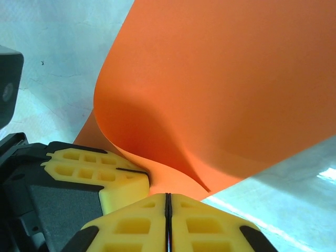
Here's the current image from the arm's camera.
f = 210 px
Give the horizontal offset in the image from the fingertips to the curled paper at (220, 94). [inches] right: 0.9 in
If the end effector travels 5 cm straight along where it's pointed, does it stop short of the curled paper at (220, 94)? no
